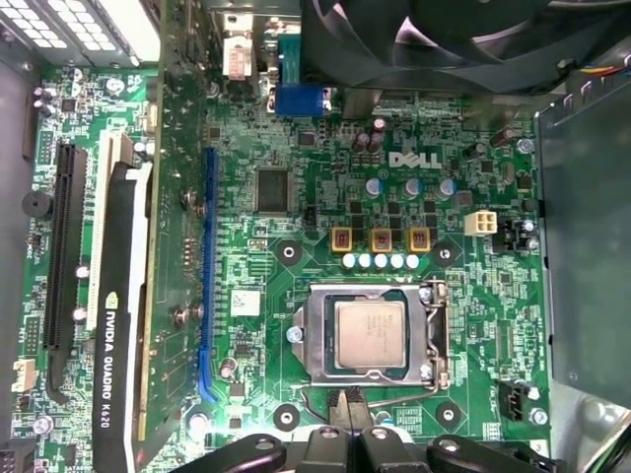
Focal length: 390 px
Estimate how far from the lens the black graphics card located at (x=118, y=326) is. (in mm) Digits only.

108

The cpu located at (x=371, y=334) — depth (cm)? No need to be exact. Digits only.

18

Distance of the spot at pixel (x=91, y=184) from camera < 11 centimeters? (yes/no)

no

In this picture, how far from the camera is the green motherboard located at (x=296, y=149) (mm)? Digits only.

190

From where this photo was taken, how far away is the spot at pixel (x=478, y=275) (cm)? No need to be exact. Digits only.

19

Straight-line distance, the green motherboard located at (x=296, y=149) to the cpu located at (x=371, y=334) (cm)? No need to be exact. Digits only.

9

